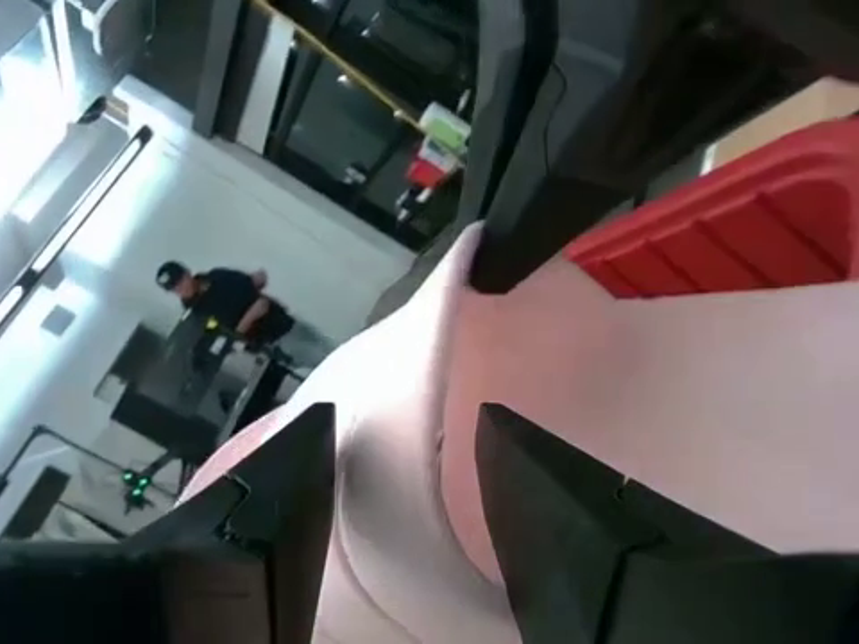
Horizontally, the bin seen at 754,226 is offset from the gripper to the right.
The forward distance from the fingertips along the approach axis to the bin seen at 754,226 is 20 cm.
